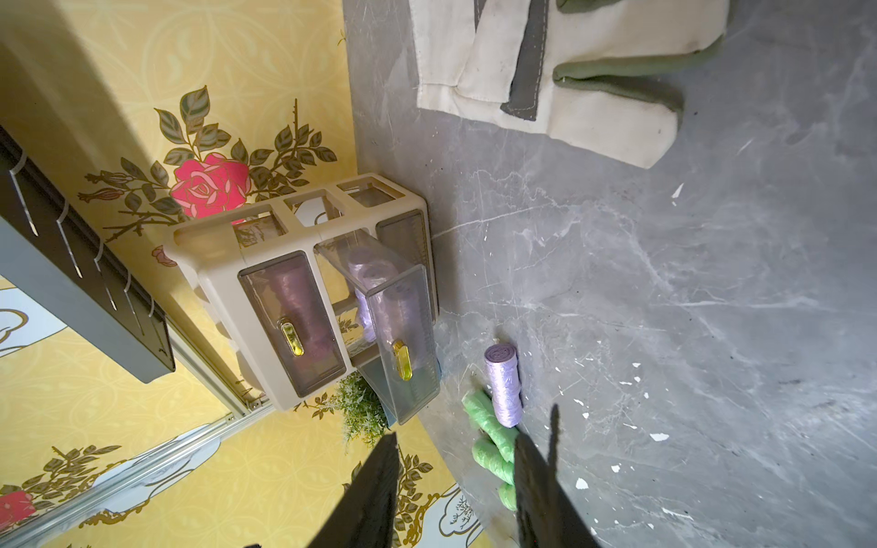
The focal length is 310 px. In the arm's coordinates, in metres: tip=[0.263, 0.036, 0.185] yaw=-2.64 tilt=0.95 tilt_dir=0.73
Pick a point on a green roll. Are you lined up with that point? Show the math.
Green roll: at (476, 402)
Spot straight below the gripper: (701, 251)
Error right in the picture ≈ -0.150 m
Error up in the picture ≈ -0.320 m
Picture right, in the arm's axes = (cos(yaw), sin(yaw)) = (cos(-2.64), sin(-2.64)) = (-0.877, -0.481)
Picture up, in the arm's axes = (-sin(yaw), cos(yaw)) = (0.481, -0.877)
Move = error right * picture right + error up * picture up = -0.150 * (-0.877, -0.481) + (-0.320) * (0.481, -0.877) = (-0.022, 0.353) m
Target = tip + move = (0.263, 0.036) + (-0.022, 0.353) = (0.241, 0.389) m
Distance to move = sqrt((-0.022)^2 + 0.353^2) = 0.354 m
Lined up (within 0.02 m)? 0.354 >= 0.02, so no
